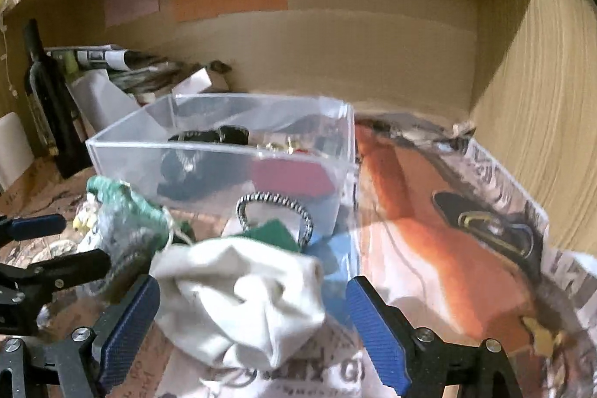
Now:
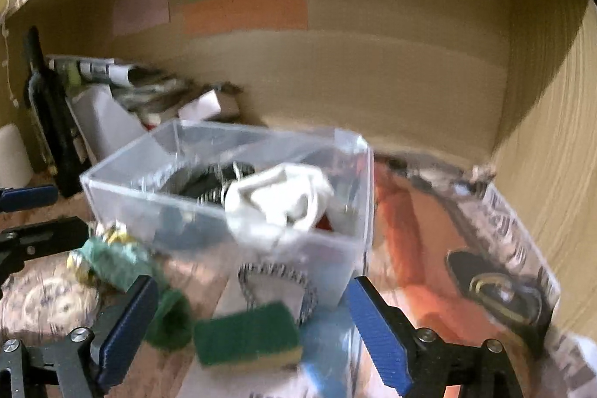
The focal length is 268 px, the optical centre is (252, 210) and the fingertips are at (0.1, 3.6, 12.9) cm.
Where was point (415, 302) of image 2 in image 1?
[405, 230]
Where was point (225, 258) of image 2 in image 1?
[224, 204]
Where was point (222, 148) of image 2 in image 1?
[214, 119]
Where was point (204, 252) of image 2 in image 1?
[205, 200]
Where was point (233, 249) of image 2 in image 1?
[231, 193]
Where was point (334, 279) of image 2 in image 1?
[327, 210]
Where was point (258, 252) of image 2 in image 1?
[254, 187]
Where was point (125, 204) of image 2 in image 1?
[128, 165]
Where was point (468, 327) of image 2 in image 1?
[460, 250]
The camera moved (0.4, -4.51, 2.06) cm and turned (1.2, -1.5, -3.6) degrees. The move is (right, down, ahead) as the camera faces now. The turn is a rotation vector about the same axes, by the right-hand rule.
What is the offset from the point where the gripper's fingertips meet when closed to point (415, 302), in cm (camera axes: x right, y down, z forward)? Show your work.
Match in image 1: (405, 230)
Lens distortion: too large to triangulate
Depth by eye ≈ 18.3 cm
Right of the camera ≈ 13.6 cm
Down from the camera ≈ 7.7 cm
Offset = (right, down, depth) − fingertips = (13.6, 7.7, 18.3) − (0.1, 3.6, 12.9) = (13.5, 4.1, 5.4) cm
Between the fingers? no
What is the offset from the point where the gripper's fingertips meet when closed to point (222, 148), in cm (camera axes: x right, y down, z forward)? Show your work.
Match in image 1: (214, 119)
Lens distortion: too large to triangulate
Depth by eye ≈ 35.1 cm
Right of the camera ≈ -4.1 cm
Down from the camera ≈ -8.4 cm
Offset = (right, down, depth) − fingertips = (-4.1, -8.4, 35.1) − (0.1, 3.6, 12.9) = (-4.2, -12.0, 22.2) cm
Between the fingers? no
